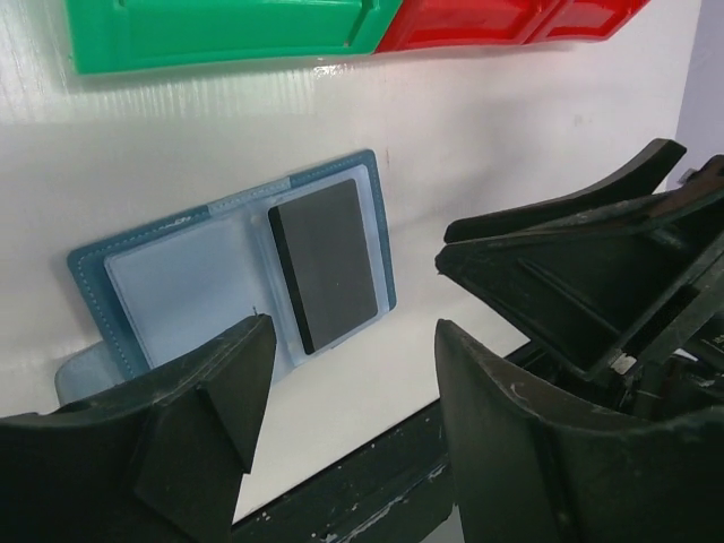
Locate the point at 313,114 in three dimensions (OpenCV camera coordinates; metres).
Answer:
(-0.026, -0.080, 0.219)

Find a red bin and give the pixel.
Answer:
(498, 17)

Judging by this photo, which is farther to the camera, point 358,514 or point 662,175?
point 358,514

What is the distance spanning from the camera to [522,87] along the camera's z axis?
12.88 inches

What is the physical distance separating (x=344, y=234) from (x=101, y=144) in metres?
0.12

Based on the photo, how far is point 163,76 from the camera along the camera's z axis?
0.564 feet

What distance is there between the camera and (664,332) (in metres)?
0.17

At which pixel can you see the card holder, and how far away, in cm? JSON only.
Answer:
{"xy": [171, 284], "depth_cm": 18.8}

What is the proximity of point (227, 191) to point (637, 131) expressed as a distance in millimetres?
476

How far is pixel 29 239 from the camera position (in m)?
0.16

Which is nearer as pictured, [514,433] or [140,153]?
[514,433]

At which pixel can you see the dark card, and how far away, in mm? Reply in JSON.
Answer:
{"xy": [329, 264], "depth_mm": 238}

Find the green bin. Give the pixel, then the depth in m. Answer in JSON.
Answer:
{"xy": [227, 27], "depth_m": 0.148}

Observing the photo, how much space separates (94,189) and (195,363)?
0.11 m

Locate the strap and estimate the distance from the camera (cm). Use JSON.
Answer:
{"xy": [83, 371], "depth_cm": 17.8}

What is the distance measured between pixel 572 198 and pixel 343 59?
13.5cm

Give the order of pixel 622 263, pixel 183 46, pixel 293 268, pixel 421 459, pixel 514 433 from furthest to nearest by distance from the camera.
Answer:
1. pixel 421 459
2. pixel 293 268
3. pixel 622 263
4. pixel 183 46
5. pixel 514 433

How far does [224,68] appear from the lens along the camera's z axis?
18.6cm

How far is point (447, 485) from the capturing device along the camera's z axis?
0.39m

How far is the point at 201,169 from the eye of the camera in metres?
0.19

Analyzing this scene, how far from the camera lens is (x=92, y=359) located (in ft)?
0.59

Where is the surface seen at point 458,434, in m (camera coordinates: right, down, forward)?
(0.022, 0.038, 0.106)
